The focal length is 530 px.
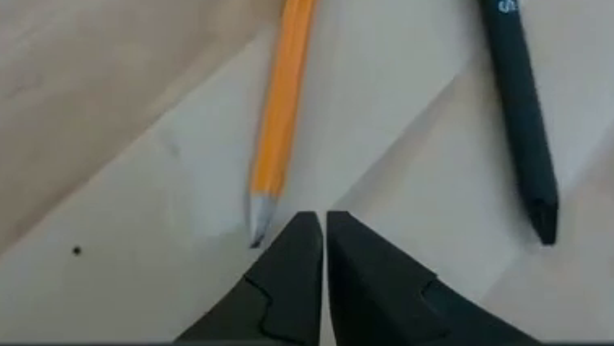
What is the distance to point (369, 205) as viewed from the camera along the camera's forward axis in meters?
0.14

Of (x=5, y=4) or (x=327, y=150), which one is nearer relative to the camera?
(x=5, y=4)

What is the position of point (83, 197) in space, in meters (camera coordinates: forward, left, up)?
(0.116, 0.050, -0.005)

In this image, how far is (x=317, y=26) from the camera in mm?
140

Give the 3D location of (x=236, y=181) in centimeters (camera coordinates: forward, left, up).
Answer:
(12.9, 1.8, -0.2)

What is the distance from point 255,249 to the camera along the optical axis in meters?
0.13

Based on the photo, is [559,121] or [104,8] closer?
[104,8]

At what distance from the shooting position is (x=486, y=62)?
6.24 inches

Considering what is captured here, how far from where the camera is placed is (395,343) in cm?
6.4

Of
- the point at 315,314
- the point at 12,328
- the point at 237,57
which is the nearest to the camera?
the point at 315,314

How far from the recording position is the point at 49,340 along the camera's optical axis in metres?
0.11

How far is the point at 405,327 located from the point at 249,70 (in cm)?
8.6

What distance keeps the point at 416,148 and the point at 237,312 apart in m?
0.09

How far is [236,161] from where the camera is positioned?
0.424ft

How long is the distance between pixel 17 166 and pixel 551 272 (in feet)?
0.48

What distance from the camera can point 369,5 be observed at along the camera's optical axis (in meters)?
0.15

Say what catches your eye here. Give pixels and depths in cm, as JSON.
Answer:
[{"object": "pen", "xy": [507, 26], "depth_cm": 15.1}]

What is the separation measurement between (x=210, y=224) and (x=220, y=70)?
0.04 metres
